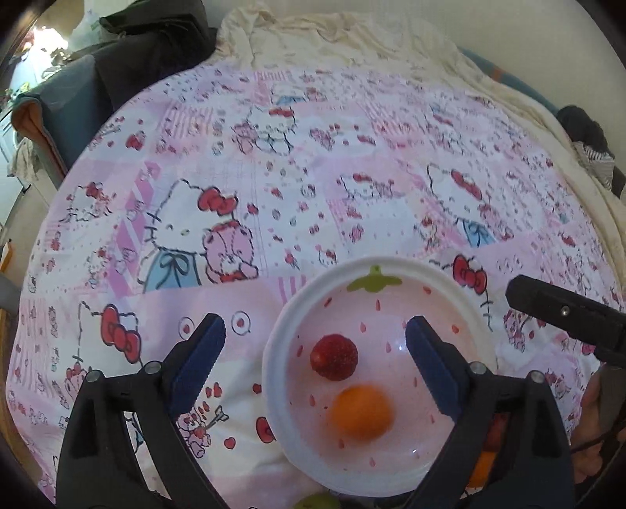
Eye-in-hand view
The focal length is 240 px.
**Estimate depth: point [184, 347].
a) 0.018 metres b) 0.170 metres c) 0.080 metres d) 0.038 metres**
c

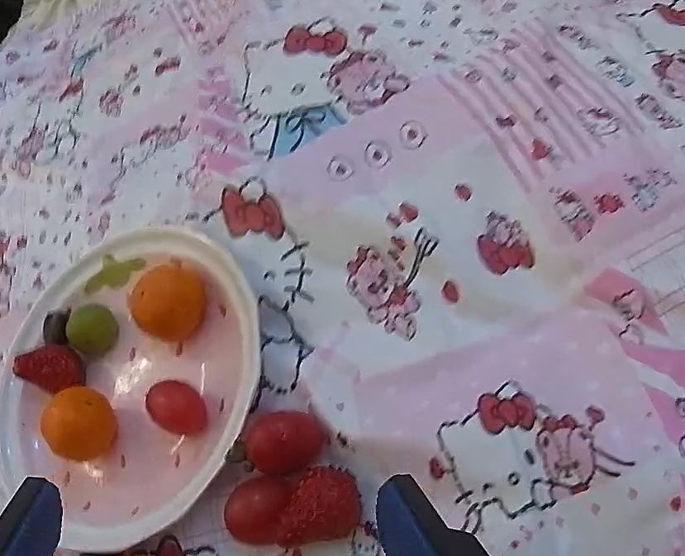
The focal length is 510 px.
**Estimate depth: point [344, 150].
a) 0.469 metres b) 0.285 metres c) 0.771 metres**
b

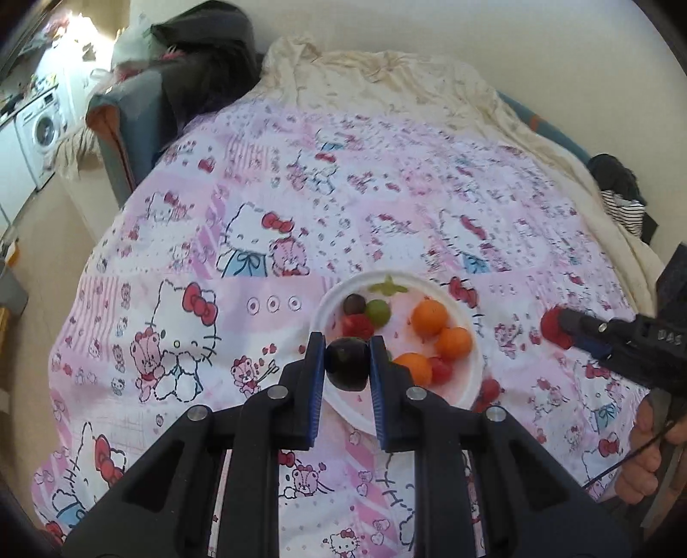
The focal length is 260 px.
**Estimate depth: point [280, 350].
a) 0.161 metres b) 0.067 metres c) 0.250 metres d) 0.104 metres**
c

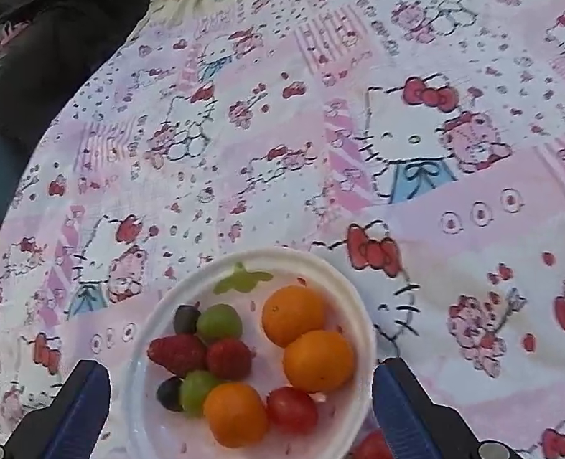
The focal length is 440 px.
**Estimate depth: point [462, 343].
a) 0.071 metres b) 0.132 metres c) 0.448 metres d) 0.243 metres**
d

